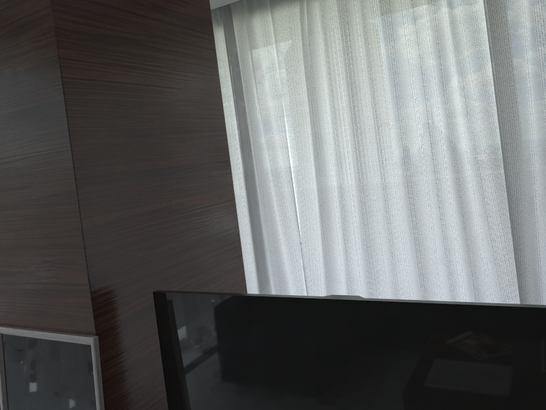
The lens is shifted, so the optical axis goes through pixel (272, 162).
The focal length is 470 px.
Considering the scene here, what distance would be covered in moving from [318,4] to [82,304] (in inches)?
76.2

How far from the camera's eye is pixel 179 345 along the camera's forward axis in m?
1.41

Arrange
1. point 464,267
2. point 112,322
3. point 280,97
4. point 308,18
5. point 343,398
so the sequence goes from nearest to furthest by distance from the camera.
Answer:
point 343,398 → point 112,322 → point 464,267 → point 308,18 → point 280,97

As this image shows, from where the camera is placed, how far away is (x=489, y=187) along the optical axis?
2217mm

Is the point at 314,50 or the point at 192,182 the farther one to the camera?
the point at 314,50

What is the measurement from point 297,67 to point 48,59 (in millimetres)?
1522

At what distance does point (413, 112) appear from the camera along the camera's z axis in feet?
7.82

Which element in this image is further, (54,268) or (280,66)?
(280,66)

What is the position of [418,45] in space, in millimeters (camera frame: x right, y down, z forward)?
(711, -574, 2298)

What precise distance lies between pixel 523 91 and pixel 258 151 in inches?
55.3

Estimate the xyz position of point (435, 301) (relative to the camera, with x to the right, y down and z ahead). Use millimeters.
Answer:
(361, 307, 1047)

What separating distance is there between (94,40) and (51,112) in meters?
0.27

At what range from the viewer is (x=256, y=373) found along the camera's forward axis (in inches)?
50.6

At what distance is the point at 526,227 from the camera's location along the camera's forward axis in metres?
2.13

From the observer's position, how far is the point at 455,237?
2.33 meters

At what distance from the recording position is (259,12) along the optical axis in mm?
2729

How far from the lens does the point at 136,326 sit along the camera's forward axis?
1.50 metres

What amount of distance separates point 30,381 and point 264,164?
1639 millimetres

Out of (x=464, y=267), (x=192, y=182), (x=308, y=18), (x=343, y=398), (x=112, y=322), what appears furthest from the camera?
(x=308, y=18)

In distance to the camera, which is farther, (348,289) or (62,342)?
(348,289)

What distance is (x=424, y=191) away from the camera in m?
2.39

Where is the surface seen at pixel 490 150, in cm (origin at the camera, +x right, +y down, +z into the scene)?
(102, -6, 220)

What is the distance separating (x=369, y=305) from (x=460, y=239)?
53.9 inches
